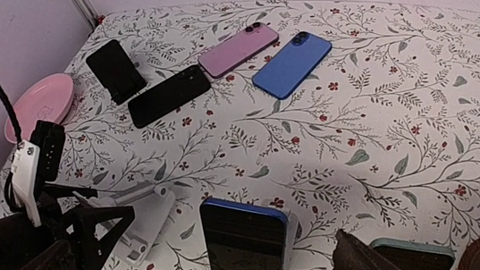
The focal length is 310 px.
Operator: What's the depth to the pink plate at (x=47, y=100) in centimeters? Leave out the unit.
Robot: 63.7
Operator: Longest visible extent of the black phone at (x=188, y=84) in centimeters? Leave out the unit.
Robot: 14.6
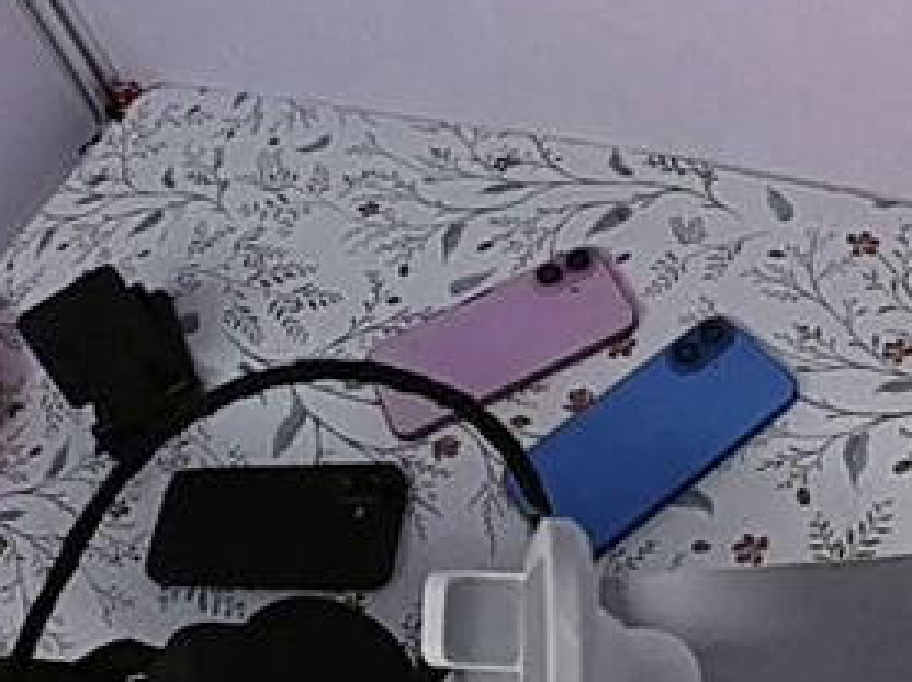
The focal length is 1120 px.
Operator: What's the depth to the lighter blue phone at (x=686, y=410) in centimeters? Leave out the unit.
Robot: 56.0
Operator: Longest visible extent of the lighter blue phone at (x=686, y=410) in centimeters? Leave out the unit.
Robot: 13.5
